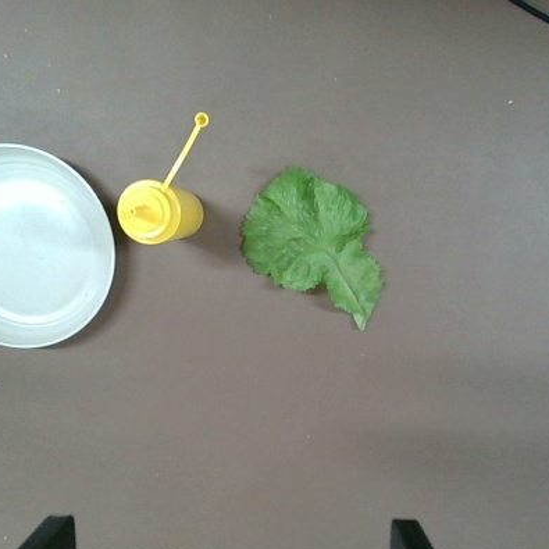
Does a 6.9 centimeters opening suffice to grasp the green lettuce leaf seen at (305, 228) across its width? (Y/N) N.
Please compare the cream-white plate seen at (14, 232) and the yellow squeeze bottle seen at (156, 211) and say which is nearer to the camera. The yellow squeeze bottle.
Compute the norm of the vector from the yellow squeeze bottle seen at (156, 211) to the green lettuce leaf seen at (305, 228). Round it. About 18 centimeters.
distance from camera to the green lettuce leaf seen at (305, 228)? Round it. About 52 centimeters.
